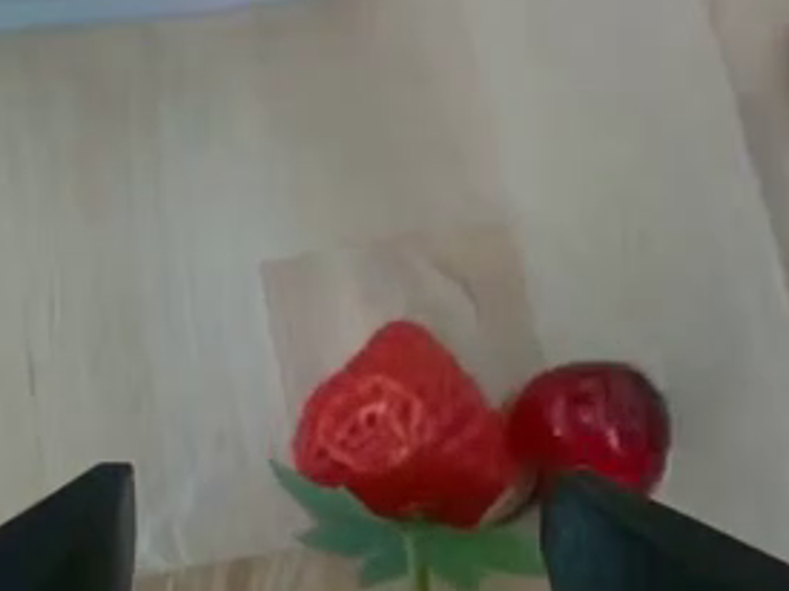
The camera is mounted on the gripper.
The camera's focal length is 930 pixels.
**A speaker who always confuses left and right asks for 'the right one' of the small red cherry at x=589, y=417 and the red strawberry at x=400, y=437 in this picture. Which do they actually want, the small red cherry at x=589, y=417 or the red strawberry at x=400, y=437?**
the red strawberry

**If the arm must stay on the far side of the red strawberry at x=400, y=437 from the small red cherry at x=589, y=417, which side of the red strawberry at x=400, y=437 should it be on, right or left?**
left

